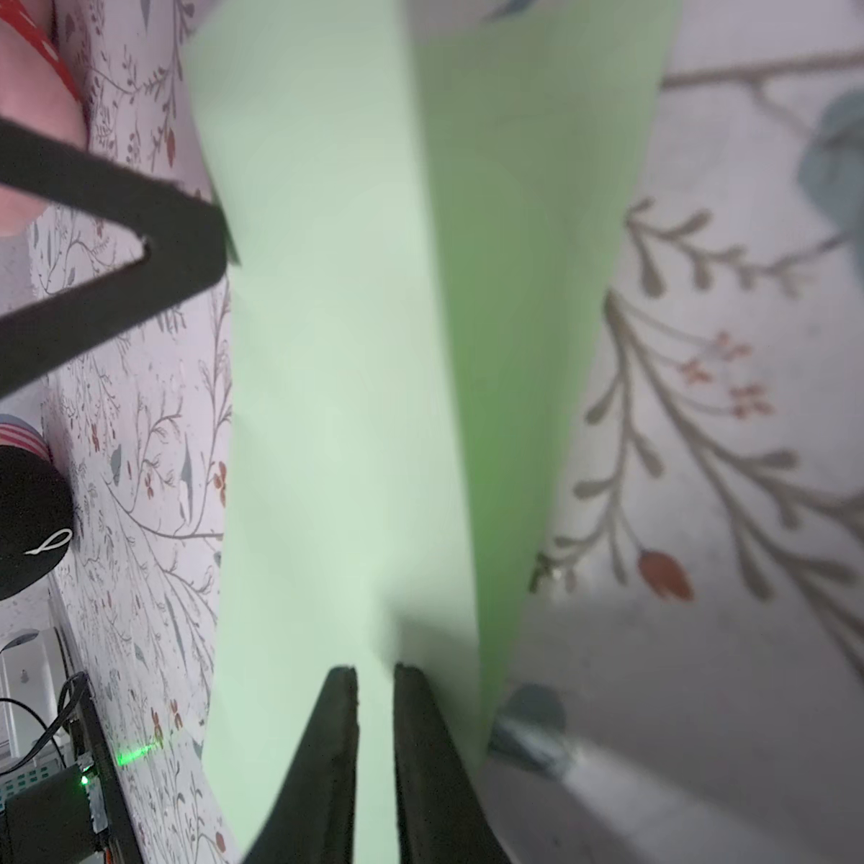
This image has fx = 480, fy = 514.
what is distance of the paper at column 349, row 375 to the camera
About 9.6 centimetres.
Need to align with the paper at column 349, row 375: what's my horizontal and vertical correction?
Left 0.5 centimetres; up 5.2 centimetres.
